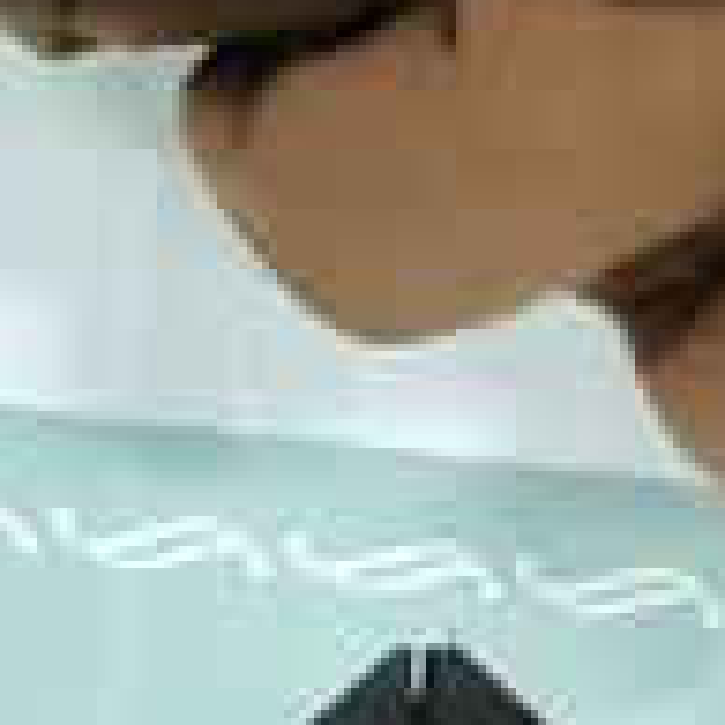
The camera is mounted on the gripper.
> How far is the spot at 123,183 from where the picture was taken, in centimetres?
25.3
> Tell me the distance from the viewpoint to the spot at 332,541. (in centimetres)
27.3
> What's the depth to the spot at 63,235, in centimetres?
25.5
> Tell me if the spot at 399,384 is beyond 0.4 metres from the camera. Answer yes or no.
no
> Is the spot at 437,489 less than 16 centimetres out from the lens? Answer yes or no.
no
